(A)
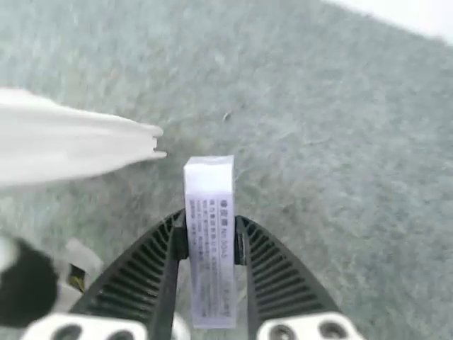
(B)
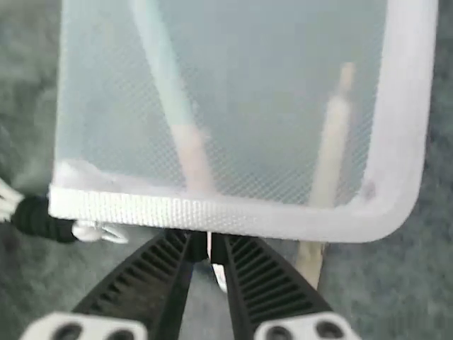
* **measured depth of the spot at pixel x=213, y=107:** 0.148 m
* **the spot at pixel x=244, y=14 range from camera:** 0.144 m
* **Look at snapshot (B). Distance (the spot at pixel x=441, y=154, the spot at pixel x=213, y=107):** 0.107 m
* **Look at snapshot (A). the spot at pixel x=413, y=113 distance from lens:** 0.284 m
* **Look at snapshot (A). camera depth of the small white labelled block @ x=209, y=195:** 0.112 m
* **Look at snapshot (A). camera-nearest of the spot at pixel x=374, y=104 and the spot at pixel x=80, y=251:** the spot at pixel x=80, y=251
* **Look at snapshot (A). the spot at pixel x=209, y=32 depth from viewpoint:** 0.330 m
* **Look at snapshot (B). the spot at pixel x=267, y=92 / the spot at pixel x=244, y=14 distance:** 0.036 m
